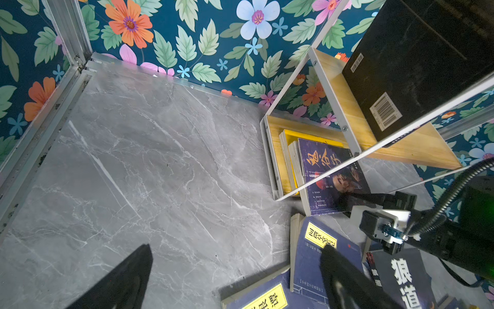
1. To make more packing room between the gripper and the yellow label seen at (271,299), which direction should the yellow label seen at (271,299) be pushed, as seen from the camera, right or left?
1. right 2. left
1. right
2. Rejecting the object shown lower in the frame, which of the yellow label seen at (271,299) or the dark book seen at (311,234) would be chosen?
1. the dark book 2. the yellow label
1. the dark book
